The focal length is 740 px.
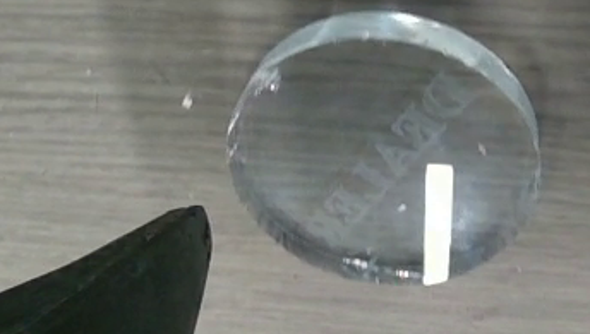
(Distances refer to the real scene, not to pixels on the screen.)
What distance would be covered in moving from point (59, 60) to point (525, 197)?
0.324 feet

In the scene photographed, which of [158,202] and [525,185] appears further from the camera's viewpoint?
[158,202]

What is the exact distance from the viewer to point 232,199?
17.4 centimetres

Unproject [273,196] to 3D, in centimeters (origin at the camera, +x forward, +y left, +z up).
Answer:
(16.5, 0.4, -0.6)

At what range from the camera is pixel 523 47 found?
0.437 feet

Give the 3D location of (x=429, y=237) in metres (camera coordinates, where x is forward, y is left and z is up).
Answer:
(0.162, -0.030, -0.016)

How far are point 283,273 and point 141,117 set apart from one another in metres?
0.052

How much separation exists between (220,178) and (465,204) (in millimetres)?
55

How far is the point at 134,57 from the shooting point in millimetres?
155

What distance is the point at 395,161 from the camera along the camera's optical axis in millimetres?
152

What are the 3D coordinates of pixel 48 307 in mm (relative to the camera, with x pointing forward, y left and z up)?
(102, 31, -18)

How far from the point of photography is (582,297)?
170 millimetres

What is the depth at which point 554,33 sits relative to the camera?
0.130 meters

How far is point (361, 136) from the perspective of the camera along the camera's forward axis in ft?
0.494

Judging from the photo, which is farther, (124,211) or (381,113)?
(124,211)

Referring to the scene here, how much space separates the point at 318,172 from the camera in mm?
159

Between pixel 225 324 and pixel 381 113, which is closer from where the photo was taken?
pixel 381 113

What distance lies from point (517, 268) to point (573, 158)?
35 millimetres

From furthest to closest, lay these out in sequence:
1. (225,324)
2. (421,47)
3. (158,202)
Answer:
(225,324), (158,202), (421,47)

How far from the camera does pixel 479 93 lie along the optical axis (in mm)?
135

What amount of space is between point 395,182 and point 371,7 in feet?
0.126

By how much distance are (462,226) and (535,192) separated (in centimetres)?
1.8

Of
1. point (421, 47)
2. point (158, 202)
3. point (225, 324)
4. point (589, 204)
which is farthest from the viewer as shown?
point (225, 324)
